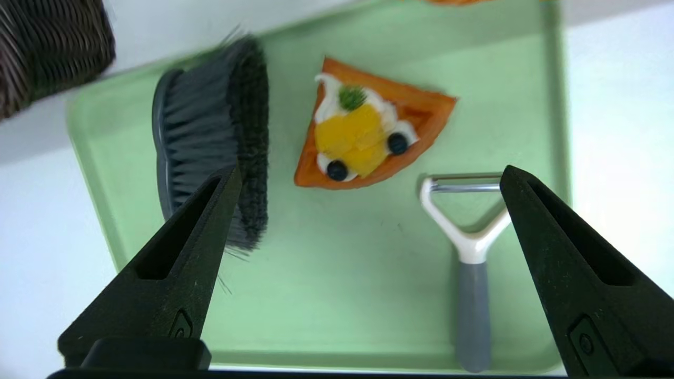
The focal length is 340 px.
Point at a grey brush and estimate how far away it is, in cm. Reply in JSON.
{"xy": [211, 98], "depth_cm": 20.9}
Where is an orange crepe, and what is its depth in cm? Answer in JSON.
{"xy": [424, 107], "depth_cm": 19.5}
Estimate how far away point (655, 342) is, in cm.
6.0
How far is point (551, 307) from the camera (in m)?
0.087
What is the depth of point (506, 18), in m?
0.203
